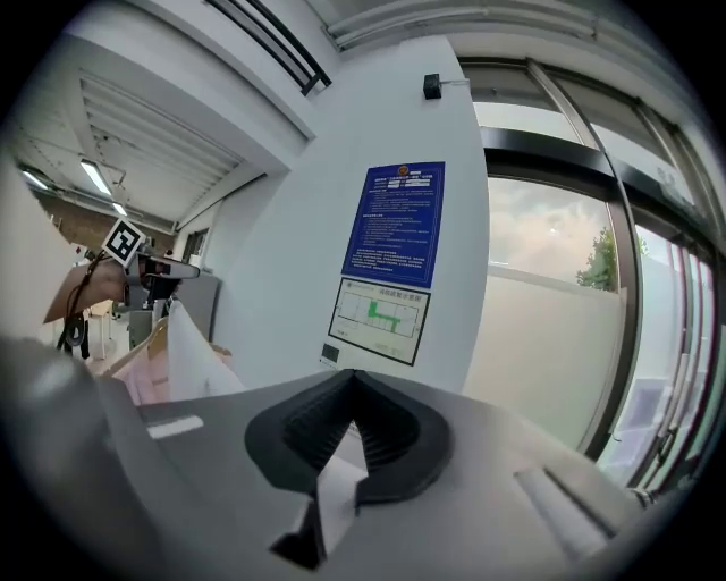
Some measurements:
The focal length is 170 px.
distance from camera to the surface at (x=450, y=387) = 39.0 centimetres.
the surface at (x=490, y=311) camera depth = 63.5 centimetres.
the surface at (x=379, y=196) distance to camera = 57.4 centimetres.
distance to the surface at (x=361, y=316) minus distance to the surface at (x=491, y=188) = -18.7 centimetres.
